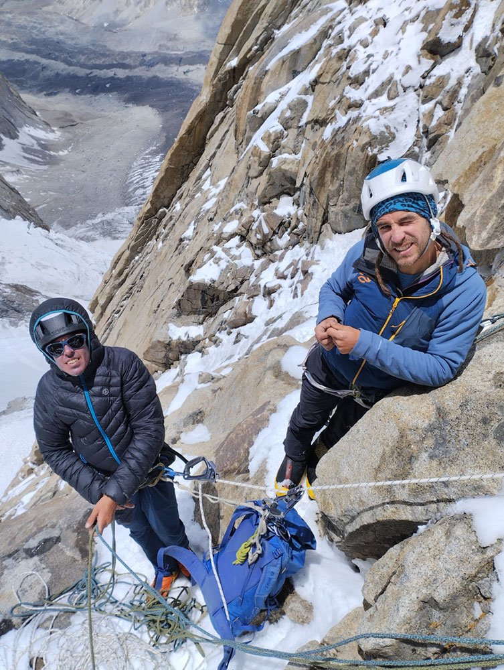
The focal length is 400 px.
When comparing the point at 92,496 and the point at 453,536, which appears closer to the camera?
the point at 453,536

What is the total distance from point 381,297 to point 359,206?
527 cm

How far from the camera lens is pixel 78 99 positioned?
7969 cm

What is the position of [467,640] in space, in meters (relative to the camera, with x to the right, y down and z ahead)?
(0.76, 1.08, 1.42)

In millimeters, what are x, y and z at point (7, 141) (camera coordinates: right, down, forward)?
(-34739, -27478, 56781)

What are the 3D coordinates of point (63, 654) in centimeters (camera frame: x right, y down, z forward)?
(-113, 192, 240)

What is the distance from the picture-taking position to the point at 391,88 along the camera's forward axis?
6523mm

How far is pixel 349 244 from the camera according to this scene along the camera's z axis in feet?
22.3

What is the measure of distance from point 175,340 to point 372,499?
788 centimetres

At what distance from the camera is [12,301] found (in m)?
26.3

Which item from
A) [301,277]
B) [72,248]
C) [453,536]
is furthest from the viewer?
[72,248]

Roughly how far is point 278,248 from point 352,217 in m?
2.01

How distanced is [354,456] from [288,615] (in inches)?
39.1

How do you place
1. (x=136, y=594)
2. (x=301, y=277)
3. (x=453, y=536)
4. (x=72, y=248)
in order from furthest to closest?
1. (x=72, y=248)
2. (x=301, y=277)
3. (x=136, y=594)
4. (x=453, y=536)

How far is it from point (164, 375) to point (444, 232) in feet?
28.0

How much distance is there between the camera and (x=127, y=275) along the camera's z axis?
17.2 metres

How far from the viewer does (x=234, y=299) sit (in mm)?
9039

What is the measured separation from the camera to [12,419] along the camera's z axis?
1457 cm

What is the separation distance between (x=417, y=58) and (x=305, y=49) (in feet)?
13.7

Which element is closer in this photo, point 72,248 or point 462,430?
point 462,430

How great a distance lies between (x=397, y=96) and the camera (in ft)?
21.2

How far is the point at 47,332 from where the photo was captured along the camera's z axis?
2066mm

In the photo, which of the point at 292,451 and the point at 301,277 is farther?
the point at 301,277
